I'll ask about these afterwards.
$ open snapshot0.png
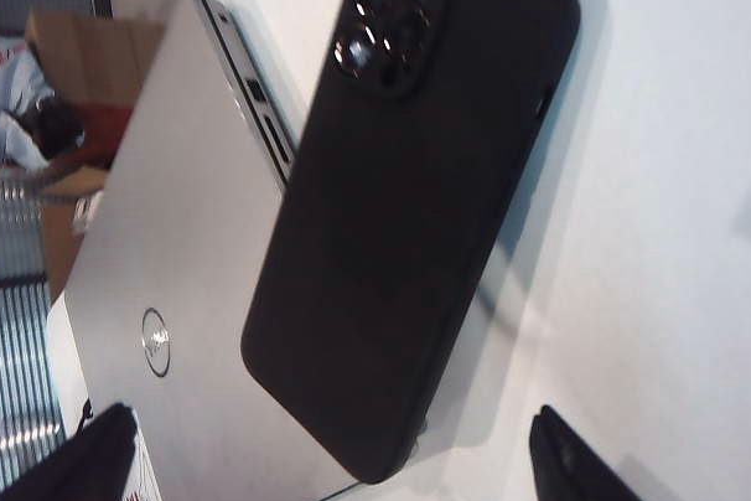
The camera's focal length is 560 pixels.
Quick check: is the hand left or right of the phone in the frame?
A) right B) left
B

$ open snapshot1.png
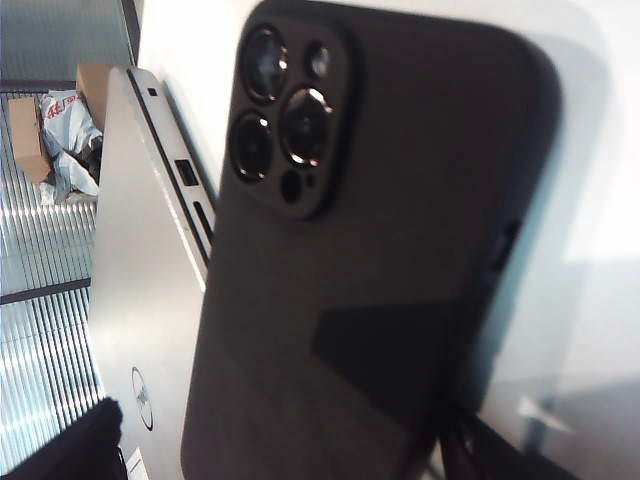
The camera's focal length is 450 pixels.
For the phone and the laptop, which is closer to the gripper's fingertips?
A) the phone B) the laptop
A

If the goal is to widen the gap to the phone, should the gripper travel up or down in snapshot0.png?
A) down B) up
A

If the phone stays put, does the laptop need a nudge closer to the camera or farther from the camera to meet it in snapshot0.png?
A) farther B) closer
B

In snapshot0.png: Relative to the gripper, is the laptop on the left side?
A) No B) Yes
B

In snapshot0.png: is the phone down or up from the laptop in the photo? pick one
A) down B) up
B

